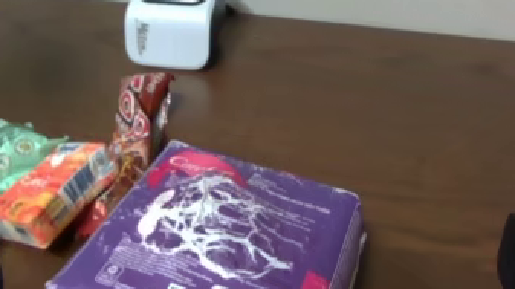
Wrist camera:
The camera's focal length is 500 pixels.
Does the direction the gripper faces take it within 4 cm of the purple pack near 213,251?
no

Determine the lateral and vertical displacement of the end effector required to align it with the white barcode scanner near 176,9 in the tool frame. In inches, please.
You'd move 2.3 in to the left and 2.2 in down.

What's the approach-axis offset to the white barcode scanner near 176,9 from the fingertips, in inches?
That'd be 15.0 in.

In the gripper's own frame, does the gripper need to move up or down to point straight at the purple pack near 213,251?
In the tool frame, the vertical direction toward the purple pack near 213,251 is down.

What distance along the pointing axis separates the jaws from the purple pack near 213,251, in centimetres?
Approximately 10.5 cm.

